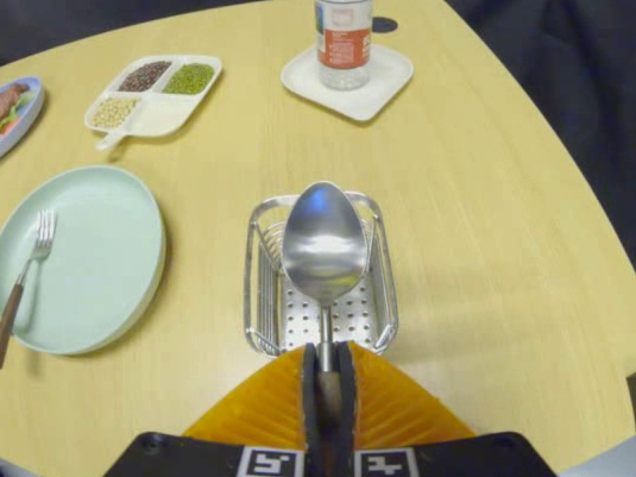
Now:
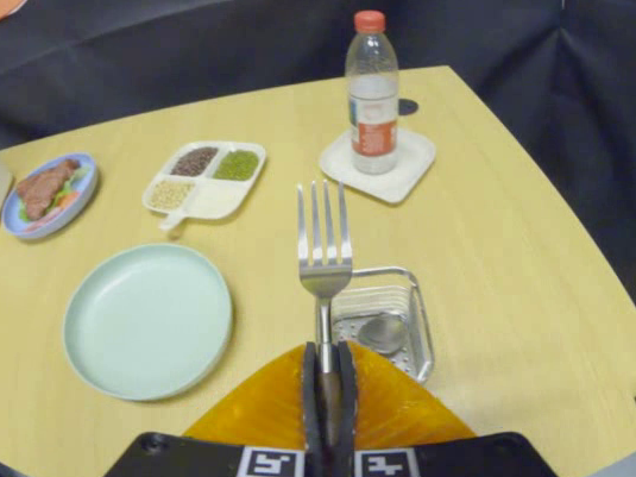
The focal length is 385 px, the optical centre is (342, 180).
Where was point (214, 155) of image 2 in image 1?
[166, 69]
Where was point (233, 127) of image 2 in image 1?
[191, 42]
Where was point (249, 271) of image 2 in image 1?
[189, 197]
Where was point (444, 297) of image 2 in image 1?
[413, 234]
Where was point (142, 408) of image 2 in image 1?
[70, 363]
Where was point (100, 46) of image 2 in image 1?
out of view
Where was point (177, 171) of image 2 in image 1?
[125, 87]
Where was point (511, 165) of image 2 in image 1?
[497, 93]
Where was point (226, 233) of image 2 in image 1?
[169, 153]
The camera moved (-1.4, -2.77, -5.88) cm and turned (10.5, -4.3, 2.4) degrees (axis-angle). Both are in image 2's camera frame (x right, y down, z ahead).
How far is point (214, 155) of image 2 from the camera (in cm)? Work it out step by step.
In image 1: (166, 69)
Lens distortion: too large to triangulate
Depth by eye ≈ 55.9 cm
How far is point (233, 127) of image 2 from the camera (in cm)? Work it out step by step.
In image 1: (191, 42)
Lens distortion: too large to triangulate
Depth by eye ≈ 64.3 cm
